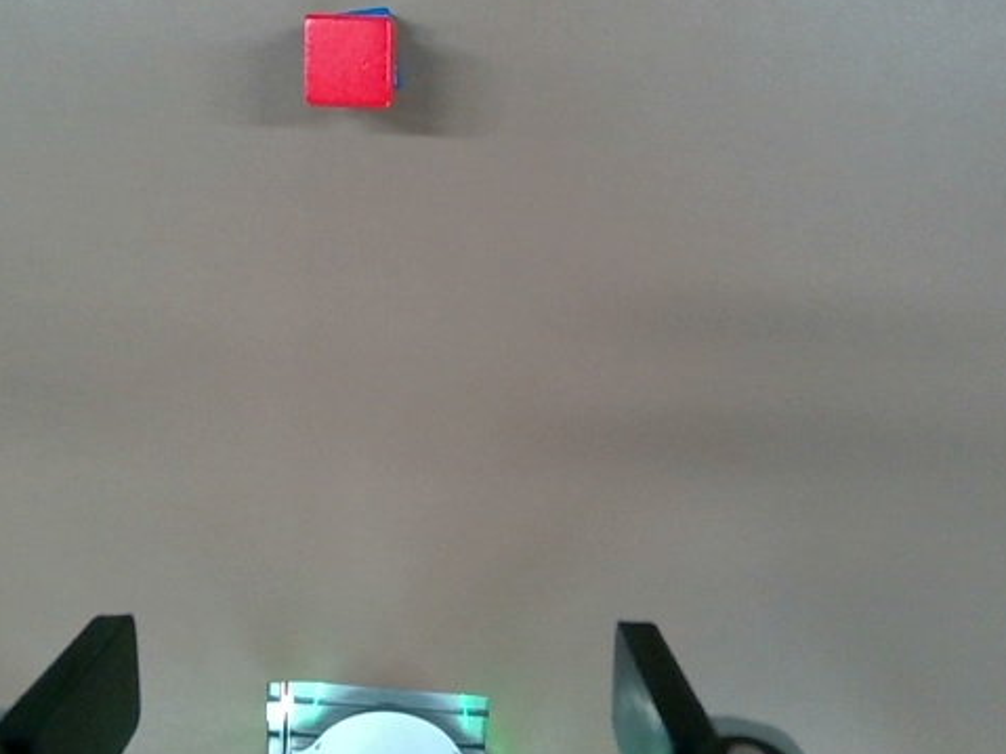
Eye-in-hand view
true width of the red block (cm) = 5.3
